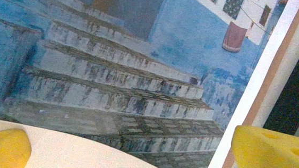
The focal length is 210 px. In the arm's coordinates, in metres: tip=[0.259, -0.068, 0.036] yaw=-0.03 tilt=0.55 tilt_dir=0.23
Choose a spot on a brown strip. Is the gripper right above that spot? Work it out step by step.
Brown strip: at (266, 90)
Where the gripper would land: (107, 114)
Offset right in the image ≈ 0.161 m
Offset up in the image ≈ -0.027 m, after correcting for the viewing angle (in raw pixels, the point is above the landing spot)
Image right, in the arm's axes = (cos(yaw), sin(yaw)) = (cos(-0.03), sin(-0.03)) = (1.000, -0.030)
Image up, in the arm's axes = (-sin(yaw), cos(yaw)) = (0.030, 1.000)
Move = offset right × image right + offset up × image up = 0.161 × (1.000, -0.030) + (-0.027) × (0.030, 1.000) = (0.160, -0.032) m
Target = tip + move = (0.259, -0.068) + (0.160, -0.032) = (0.419, -0.100) m
Length of the move = √(0.160² + (-0.032)²) = 0.163 m
Lined up (within 0.02 m)? 0.163 ≥ 0.02, so no
